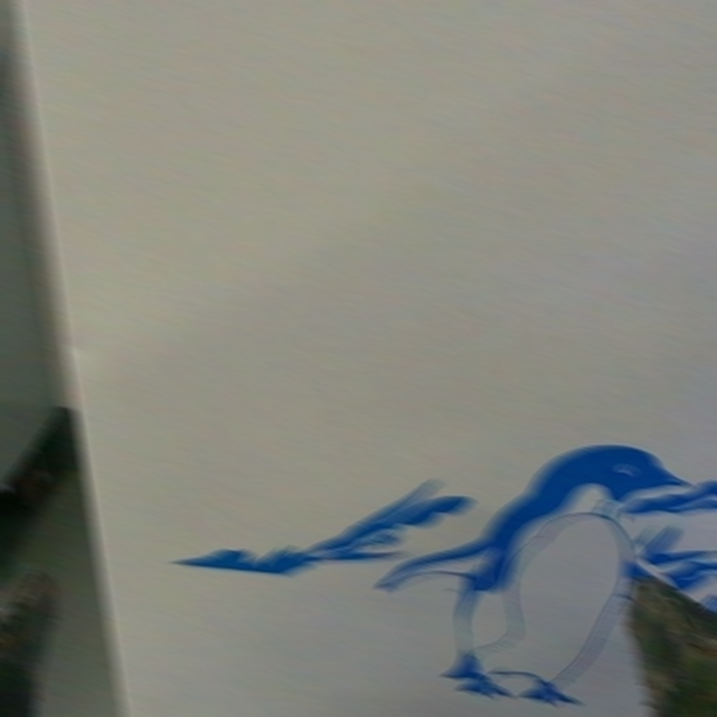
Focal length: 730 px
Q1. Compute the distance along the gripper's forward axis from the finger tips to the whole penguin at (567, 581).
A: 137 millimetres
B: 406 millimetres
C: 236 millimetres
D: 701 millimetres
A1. A: 137 millimetres

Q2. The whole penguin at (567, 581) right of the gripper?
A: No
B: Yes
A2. B: Yes

